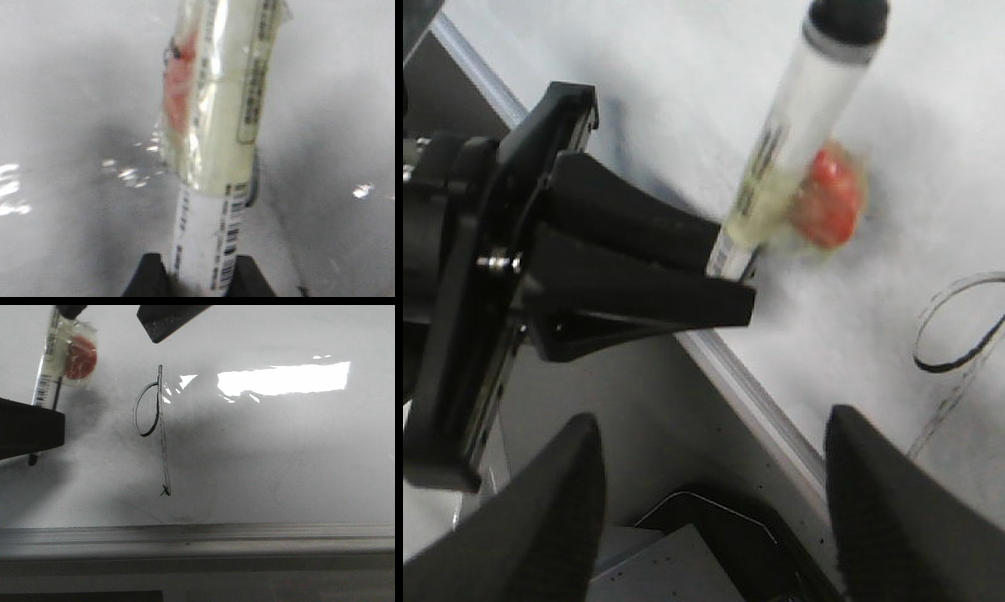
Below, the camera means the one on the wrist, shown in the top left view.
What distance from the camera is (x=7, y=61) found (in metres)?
0.131

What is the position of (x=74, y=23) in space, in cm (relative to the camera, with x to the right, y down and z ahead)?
(-3.6, -3.7, 14.5)

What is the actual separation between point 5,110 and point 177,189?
6.0cm

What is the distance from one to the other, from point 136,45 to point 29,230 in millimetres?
66

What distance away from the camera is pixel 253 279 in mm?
99

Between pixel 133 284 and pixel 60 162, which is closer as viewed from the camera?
pixel 133 284

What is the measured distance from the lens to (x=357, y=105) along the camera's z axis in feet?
0.794

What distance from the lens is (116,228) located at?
0.485ft

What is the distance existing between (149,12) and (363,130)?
13.1cm

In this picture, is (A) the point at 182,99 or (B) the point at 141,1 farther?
(B) the point at 141,1

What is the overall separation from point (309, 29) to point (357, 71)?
0.130 ft

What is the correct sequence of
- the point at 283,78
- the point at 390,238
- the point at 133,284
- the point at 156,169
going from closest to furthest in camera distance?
the point at 133,284, the point at 156,169, the point at 283,78, the point at 390,238

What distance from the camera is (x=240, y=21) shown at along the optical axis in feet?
0.311

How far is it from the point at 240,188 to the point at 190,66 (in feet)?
0.090

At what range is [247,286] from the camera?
0.096 metres

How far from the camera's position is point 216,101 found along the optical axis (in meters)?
0.098

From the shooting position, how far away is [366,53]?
25.1 centimetres

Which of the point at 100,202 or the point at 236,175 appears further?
the point at 100,202

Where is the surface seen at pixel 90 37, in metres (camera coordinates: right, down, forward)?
(-0.032, -0.033, 0.148)

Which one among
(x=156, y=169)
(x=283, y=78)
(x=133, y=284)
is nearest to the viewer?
(x=133, y=284)

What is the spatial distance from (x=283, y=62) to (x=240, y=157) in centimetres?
11.6

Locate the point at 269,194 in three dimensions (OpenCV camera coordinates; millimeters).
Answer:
(29, 18, 194)

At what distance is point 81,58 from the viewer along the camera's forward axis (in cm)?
14.5
